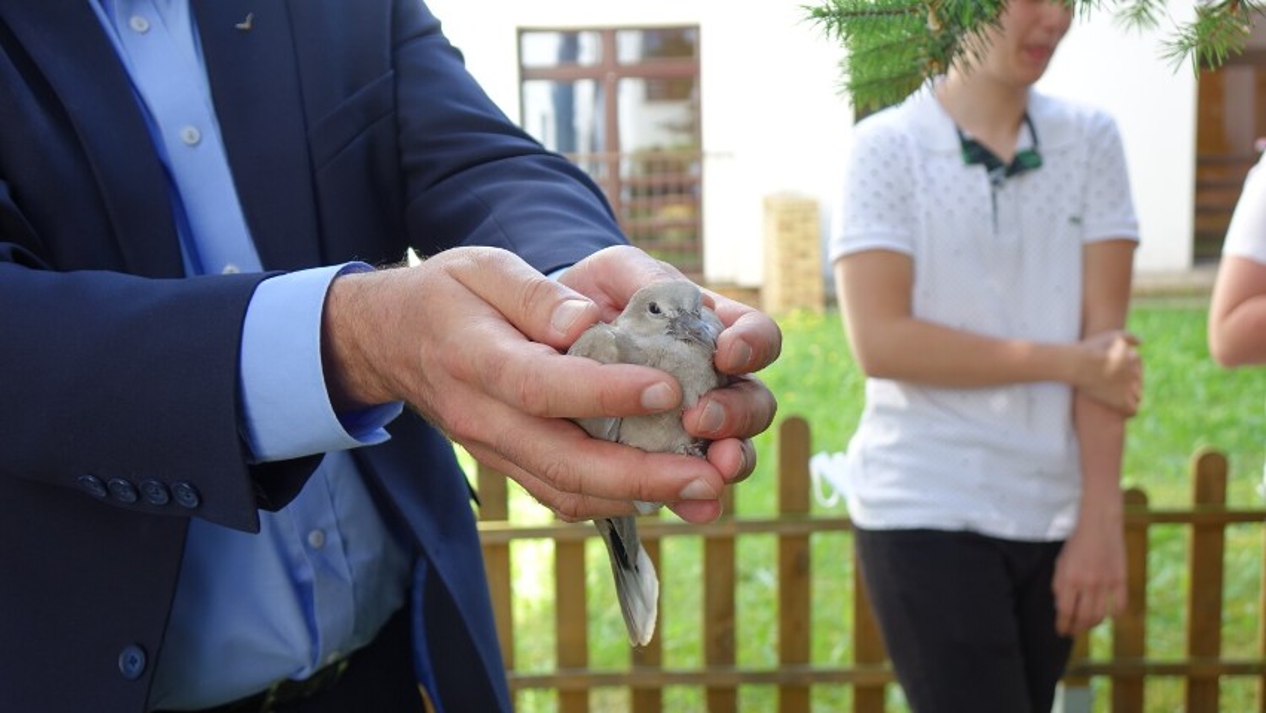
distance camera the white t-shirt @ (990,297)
I'd say 243.5 centimeters.

